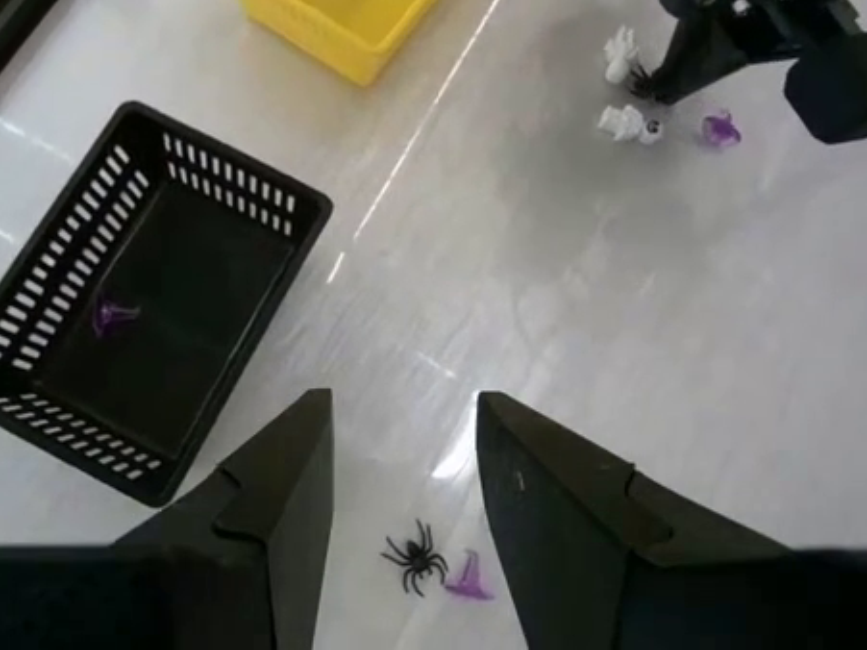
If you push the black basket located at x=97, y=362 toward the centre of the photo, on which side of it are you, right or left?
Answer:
left
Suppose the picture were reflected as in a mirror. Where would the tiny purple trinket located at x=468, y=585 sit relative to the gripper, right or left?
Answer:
left
